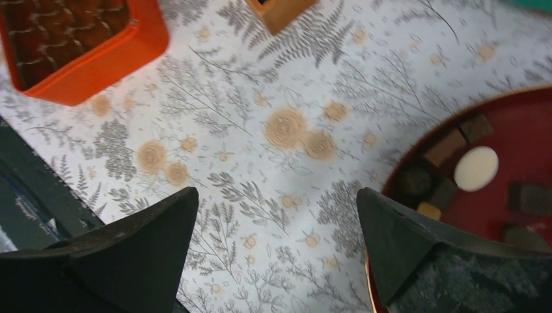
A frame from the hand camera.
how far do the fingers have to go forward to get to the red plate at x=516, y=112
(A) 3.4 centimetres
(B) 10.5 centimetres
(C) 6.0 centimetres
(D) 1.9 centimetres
(B)
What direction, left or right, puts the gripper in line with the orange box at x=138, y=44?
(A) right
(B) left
(B)
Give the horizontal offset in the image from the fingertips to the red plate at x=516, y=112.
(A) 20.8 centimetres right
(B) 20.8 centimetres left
(A)
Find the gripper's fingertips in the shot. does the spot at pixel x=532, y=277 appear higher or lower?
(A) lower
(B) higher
(A)
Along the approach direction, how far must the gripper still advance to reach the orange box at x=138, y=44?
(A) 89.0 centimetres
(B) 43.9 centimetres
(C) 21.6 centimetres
(C)
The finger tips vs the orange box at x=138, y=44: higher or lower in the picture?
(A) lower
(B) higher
(A)
